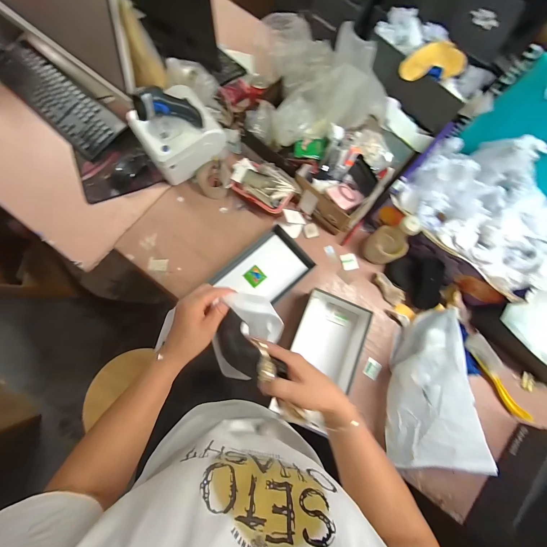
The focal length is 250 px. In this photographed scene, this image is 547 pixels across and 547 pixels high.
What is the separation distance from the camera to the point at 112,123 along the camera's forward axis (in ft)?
2.36

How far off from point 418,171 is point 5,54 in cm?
127.8

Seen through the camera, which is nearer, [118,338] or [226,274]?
[226,274]

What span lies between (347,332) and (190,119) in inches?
26.57

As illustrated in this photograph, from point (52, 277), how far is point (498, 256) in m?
1.62

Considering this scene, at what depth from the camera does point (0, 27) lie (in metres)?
0.74

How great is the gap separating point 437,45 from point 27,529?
3.464 ft

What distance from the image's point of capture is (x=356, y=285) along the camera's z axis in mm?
706

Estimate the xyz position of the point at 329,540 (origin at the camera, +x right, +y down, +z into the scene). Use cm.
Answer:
(5.0, 23.8, 22.4)

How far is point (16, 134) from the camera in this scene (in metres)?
0.74

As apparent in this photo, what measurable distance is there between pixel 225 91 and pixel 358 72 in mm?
424

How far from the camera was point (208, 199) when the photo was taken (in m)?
0.75

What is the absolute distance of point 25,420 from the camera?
3.509 ft

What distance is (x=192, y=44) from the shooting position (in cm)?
70.6

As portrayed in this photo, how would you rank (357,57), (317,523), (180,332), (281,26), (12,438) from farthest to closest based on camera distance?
(12,438) → (281,26) → (357,57) → (180,332) → (317,523)

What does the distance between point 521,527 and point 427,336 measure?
404mm

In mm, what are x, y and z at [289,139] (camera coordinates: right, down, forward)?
(41, -346, 650)

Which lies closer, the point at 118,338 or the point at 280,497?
the point at 280,497

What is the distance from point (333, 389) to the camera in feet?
1.18

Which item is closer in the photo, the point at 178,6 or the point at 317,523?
the point at 317,523

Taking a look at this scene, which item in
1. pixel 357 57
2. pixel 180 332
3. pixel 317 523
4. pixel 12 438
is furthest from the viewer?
pixel 12 438

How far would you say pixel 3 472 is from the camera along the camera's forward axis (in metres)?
1.00

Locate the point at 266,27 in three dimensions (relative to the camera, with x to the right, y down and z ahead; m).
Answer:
(-0.020, -0.713, 0.728)
